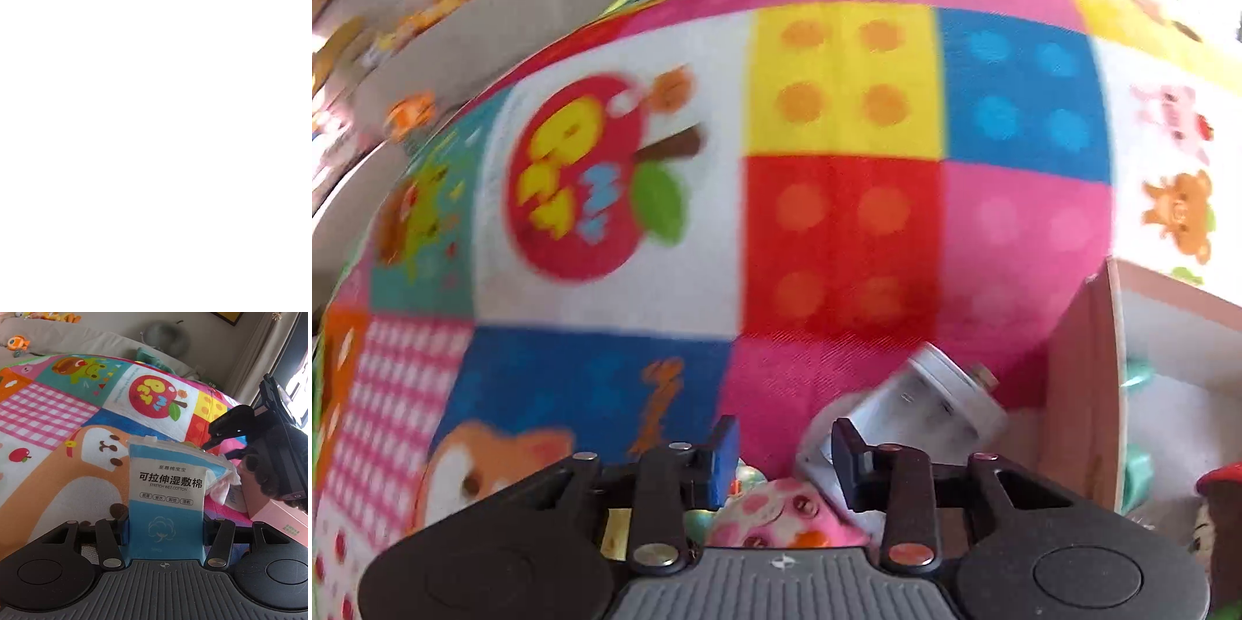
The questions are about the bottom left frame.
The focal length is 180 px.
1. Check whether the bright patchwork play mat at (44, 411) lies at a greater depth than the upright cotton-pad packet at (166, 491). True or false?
True.
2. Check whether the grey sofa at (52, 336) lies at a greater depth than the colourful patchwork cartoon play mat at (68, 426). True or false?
True.
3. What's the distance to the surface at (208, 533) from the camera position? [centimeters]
9.7
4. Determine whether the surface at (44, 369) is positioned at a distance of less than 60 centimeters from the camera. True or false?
True.
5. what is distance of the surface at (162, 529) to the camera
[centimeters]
10.6
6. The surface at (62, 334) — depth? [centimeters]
82.2
